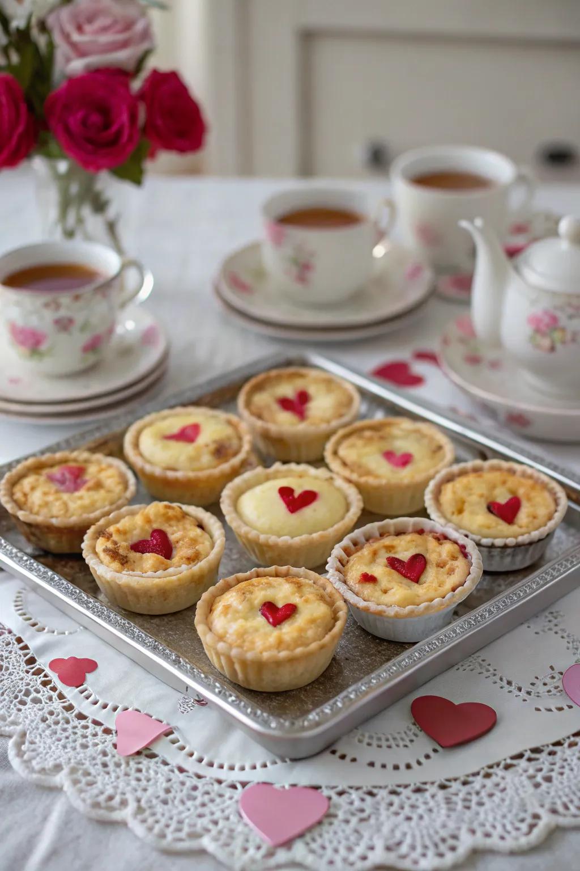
- the white ruffled paper liner at pixel (399, 615) span across (inches): 2.7
- grip width for the mini quiche at pixel (271, 627) (inches): 2.7
- the red paper heart at pixel (452, 719) max extent (inches): 1.5
